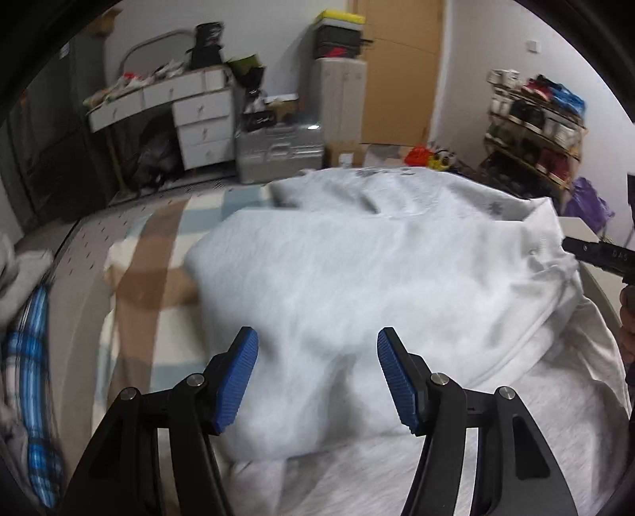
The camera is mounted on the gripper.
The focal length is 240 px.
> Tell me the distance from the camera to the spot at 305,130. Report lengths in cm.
106.6 cm
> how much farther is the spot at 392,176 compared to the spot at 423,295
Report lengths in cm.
18.3 cm
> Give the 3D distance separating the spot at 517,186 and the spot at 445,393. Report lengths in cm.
151.4 cm
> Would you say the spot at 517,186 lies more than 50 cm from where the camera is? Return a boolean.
True
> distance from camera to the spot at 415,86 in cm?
147.5 cm
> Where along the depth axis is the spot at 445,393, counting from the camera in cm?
6.5 cm
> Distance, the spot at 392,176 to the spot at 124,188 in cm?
162.6 cm
